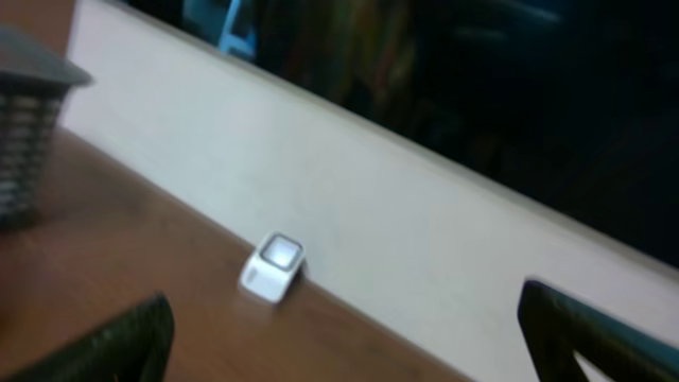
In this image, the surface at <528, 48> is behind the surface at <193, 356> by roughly 5 inches.
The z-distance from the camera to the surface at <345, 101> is 29 inches.
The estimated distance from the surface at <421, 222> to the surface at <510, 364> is 13 inches.
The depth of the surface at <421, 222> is 27 inches.
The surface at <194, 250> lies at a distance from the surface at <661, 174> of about 34 inches.
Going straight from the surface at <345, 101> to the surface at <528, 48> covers 14 inches.
